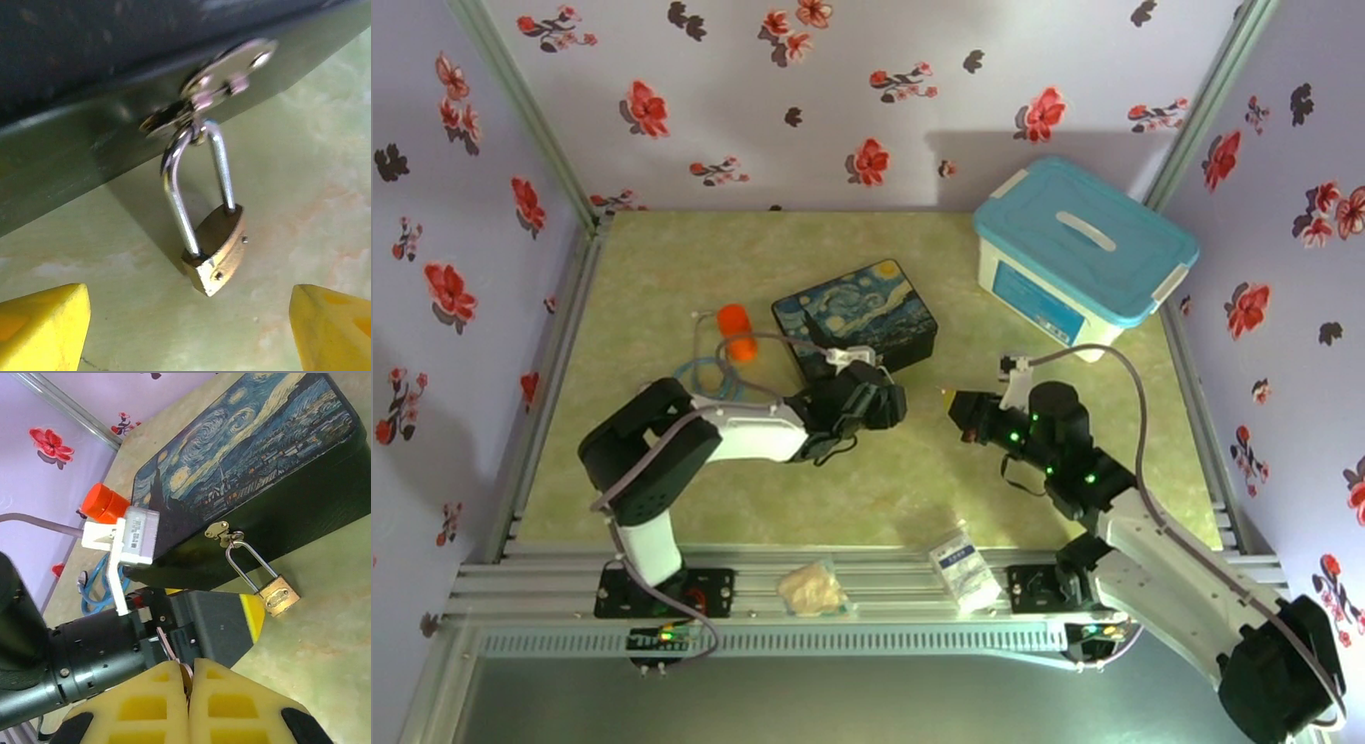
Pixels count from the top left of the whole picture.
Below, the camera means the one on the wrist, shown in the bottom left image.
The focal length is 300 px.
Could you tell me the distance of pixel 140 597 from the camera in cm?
22.3

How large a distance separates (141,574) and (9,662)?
16.4 centimetres

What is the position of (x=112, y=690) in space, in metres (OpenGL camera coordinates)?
(-0.018, -0.032, -0.073)

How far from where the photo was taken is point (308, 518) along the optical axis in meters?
0.249

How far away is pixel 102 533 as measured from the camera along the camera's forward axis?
237mm

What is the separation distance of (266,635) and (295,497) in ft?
0.395

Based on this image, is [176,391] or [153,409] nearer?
[176,391]

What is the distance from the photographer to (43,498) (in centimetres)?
76.9

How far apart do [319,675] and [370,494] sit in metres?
0.142

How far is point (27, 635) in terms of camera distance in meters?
0.158

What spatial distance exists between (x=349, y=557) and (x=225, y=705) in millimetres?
214

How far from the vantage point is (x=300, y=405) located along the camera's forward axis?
234 mm

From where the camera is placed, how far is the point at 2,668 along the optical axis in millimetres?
149

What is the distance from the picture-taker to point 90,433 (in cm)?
85.8

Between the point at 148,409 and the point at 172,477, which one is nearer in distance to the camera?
the point at 172,477

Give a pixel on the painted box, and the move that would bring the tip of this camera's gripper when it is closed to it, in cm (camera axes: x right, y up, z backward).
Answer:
[264, 442], offset (6.4, 13.1, -15.2)

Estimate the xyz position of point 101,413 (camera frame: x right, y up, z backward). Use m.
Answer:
(-0.232, 0.397, -0.817)

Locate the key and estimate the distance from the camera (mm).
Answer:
(181, 670), 83 mm

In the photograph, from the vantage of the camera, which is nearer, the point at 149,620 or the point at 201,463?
the point at 149,620
